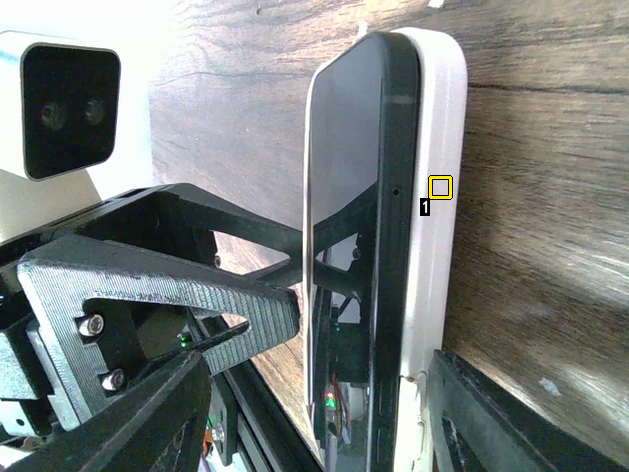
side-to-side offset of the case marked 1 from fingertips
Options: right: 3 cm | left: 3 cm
right: 3 cm
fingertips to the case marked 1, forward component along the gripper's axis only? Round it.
1 cm
